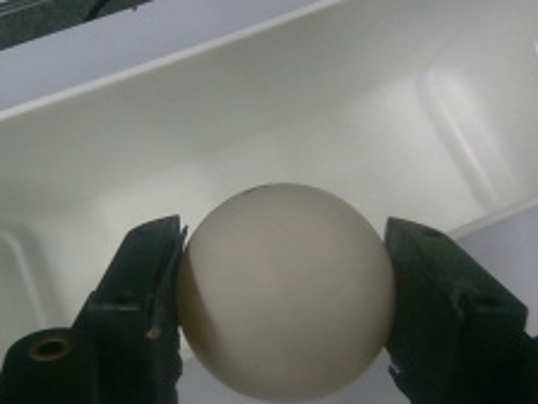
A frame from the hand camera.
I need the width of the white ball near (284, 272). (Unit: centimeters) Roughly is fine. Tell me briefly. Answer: About 4 cm across.
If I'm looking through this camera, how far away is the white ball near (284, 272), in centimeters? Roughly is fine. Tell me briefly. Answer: I'd say 9 cm.
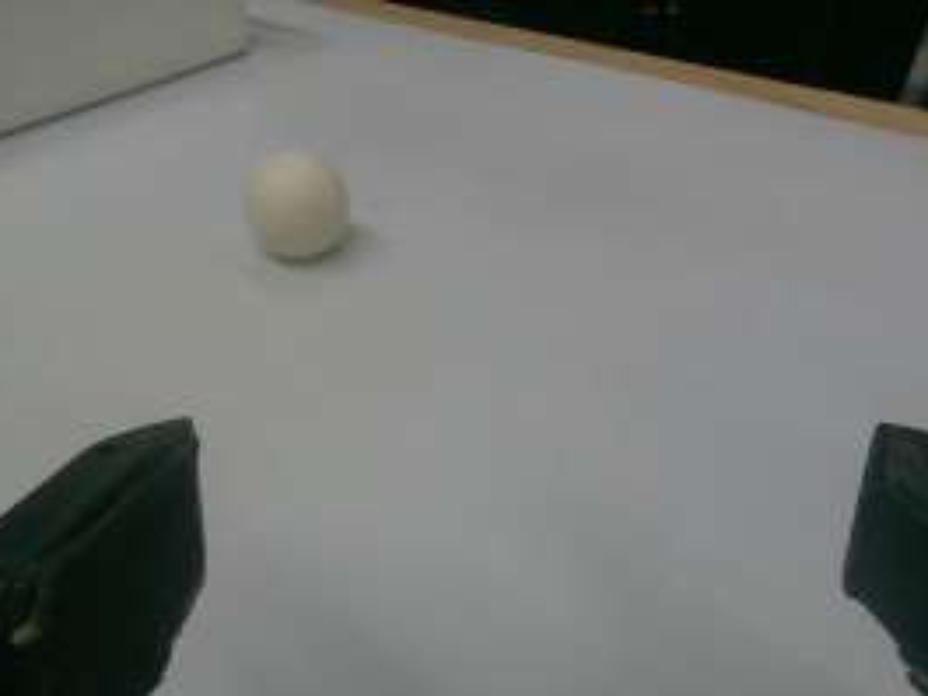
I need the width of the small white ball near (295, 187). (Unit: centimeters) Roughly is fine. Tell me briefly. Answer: About 4 cm across.
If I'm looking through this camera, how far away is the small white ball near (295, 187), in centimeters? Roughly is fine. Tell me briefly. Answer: I'd say 28 cm.
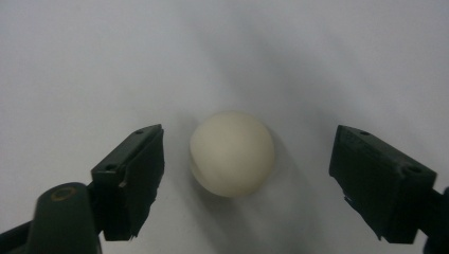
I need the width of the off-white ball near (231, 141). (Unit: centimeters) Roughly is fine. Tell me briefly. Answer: About 4 cm across.
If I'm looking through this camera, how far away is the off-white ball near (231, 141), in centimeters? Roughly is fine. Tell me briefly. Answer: I'd say 9 cm.
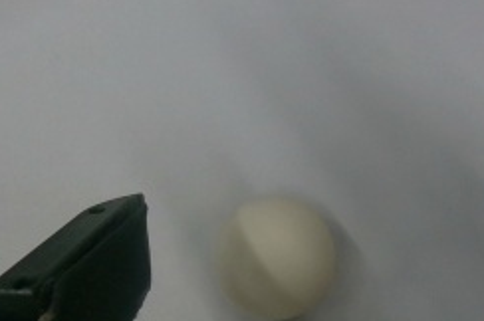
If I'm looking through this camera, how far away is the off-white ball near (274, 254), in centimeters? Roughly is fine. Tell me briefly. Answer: I'd say 12 cm.
